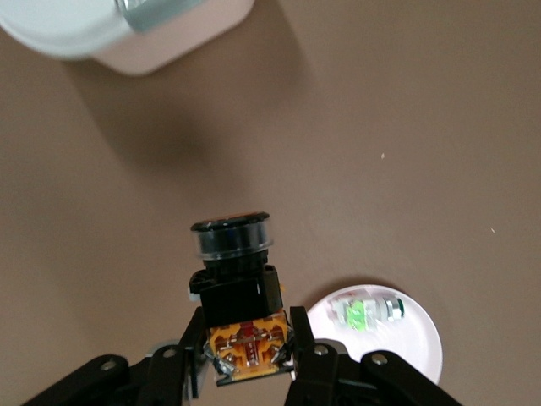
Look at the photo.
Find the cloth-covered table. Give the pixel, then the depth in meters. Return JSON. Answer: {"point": null, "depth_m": null}
What distance is the round pink plate from the camera at (meters)? No need to be exact. Return JSON. Answer: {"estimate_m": 0.41}
